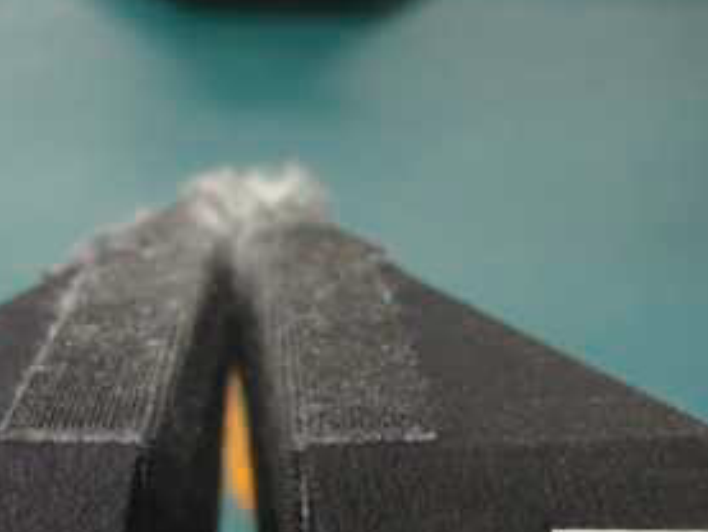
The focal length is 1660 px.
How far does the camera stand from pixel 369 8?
716 millimetres

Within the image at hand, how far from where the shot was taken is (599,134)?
0.642 m

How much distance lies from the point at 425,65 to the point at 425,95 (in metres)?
0.026

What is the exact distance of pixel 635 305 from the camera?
0.556 metres

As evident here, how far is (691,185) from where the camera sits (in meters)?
0.617

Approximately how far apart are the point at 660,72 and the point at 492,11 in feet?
0.266

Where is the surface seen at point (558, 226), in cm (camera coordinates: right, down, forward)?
(7.2, -1.4, 59.1)

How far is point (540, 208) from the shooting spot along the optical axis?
1.965 feet

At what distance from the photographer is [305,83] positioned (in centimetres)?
66.1

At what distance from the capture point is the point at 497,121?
64.7 cm

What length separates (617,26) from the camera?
28.17 inches

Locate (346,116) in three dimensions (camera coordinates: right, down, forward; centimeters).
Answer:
(-0.3, -5.8, 64.2)

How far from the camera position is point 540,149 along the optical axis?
0.631 m

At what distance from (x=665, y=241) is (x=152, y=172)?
0.184 m

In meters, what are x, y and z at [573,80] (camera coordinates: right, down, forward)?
(0.089, -0.075, 0.674)
